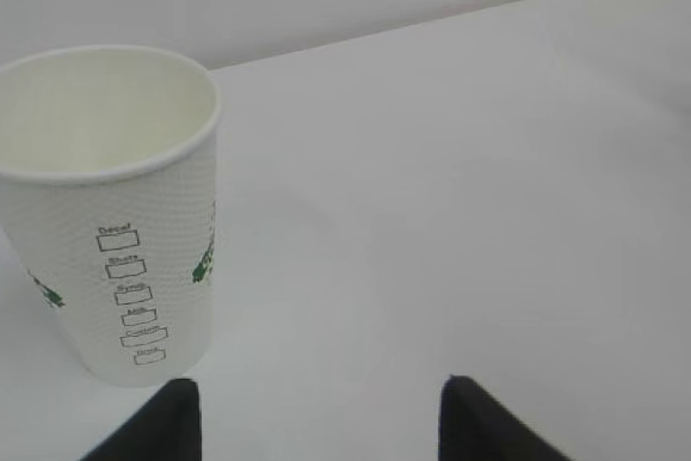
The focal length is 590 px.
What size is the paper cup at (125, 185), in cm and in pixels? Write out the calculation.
Real size ≈ 12.0 cm
Edges: (40, 53), (210, 318)
Apparent size = √((210 - 40)² + (318 - 53)²) = 315 px
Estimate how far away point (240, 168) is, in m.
0.377
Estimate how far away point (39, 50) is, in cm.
42.1
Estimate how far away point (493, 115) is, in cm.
43.3
